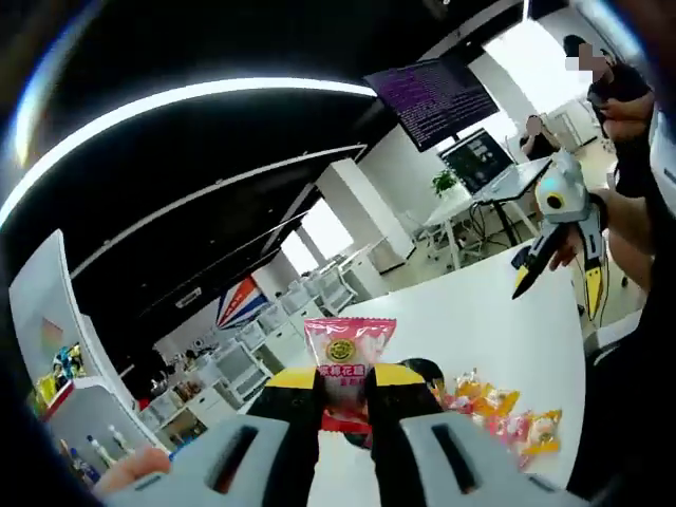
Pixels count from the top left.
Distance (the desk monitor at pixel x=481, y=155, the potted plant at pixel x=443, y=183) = 1.902m
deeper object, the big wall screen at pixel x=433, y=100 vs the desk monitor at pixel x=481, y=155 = the desk monitor
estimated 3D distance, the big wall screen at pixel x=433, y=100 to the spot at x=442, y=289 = 0.727m
